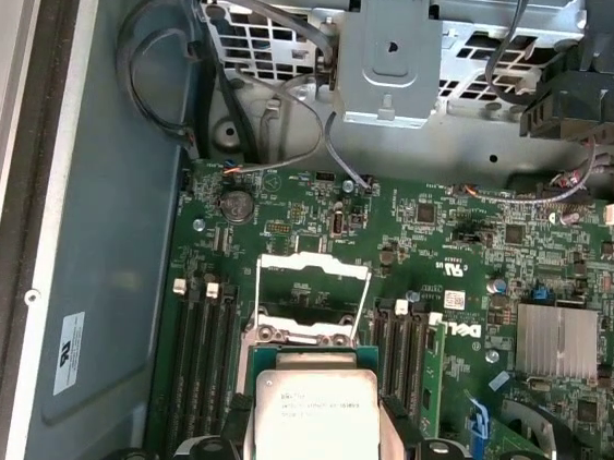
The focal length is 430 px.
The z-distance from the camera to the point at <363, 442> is 15 cm.
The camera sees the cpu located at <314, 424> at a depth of 15 cm.
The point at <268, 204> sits 28 cm from the camera.
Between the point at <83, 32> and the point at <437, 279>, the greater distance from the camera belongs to the point at <437, 279>.
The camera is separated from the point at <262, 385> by 15 cm.
